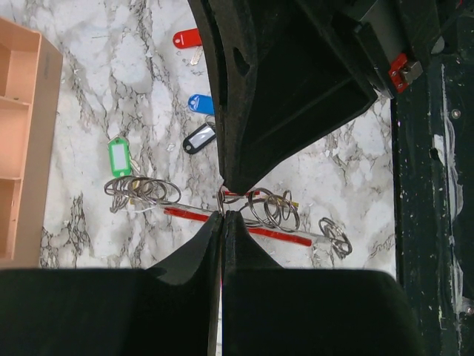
Q1. In the real world, how wide is the green tag located at (118, 157)?
[A] 43 mm [B] 75 mm [C] 24 mm
A1. [C]

Q2. longest dimension the green tag located at (118, 157)
[A] 46 mm [B] 21 mm
A2. [A]

Q3. So how far is the green tag located at (118, 157) from the black tag located at (198, 139)?
[A] 32 mm [B] 96 mm [C] 56 mm
A3. [B]

